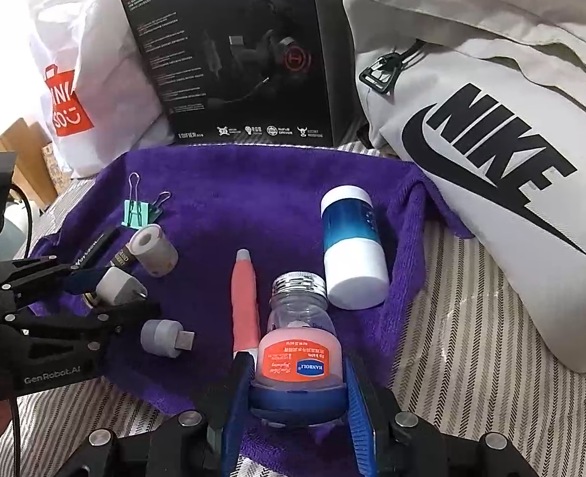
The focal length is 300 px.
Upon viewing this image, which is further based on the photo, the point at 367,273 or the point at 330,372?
the point at 367,273

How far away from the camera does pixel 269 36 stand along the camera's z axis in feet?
0.75

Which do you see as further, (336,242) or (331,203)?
(331,203)

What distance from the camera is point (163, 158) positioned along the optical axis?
0.30 metres

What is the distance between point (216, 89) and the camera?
0.29m

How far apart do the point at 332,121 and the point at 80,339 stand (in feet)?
0.90

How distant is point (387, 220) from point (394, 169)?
1.55 inches

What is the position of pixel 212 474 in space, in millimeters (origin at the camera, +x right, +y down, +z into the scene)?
(-20, 56, 56)

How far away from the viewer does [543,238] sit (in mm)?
115

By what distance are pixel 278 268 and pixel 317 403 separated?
0.12 m

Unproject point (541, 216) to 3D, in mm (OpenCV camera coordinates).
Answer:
(122, -16, 114)

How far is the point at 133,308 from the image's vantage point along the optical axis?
0.571 feet

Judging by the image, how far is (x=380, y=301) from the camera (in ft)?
0.54

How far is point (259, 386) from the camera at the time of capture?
3.88 inches

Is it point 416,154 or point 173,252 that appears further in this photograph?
point 173,252

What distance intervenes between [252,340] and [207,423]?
91 mm

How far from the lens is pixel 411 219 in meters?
0.18

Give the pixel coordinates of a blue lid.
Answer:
(299, 406)
